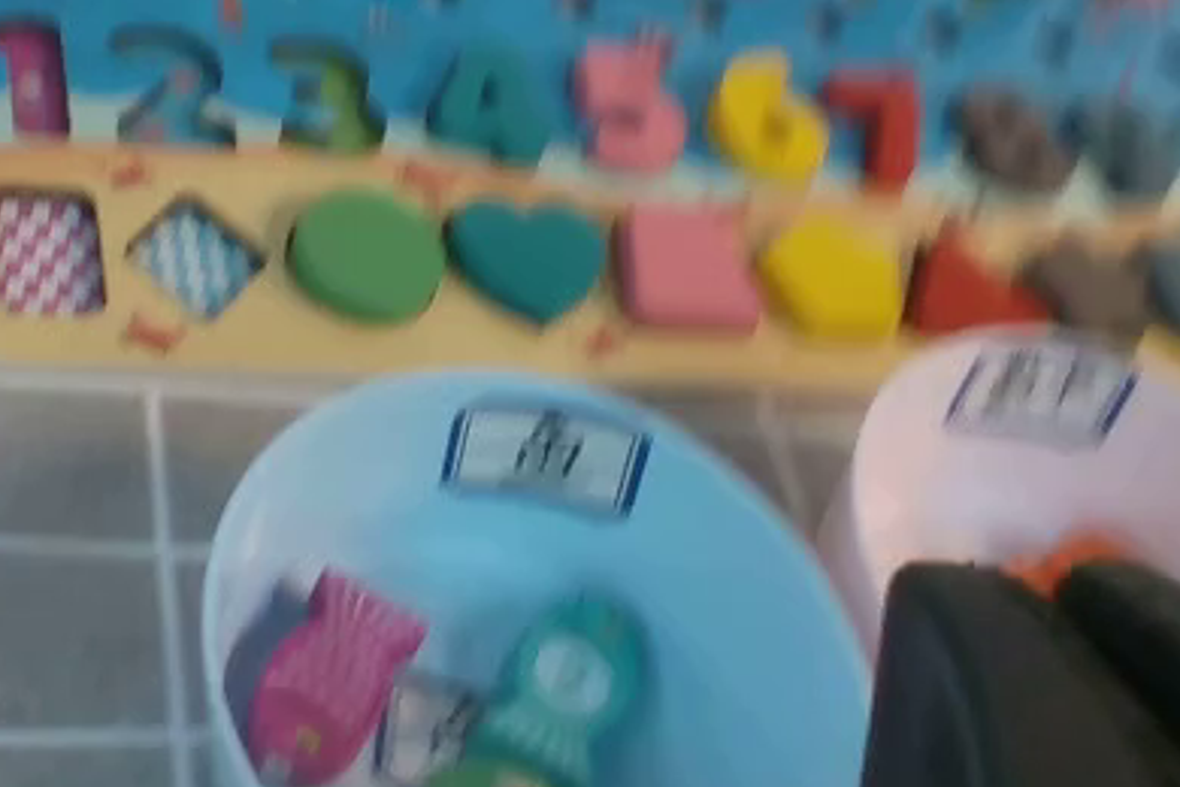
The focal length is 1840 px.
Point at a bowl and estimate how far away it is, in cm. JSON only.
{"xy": [482, 497], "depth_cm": 35.8}
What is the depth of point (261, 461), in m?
0.313
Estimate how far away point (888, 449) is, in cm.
38.7
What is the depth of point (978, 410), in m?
0.399
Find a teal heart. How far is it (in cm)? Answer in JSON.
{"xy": [537, 258], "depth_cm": 41.0}
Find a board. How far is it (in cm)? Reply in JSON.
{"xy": [180, 37], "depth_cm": 43.5}
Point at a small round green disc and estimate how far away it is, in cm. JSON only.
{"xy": [367, 255], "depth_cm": 39.6}
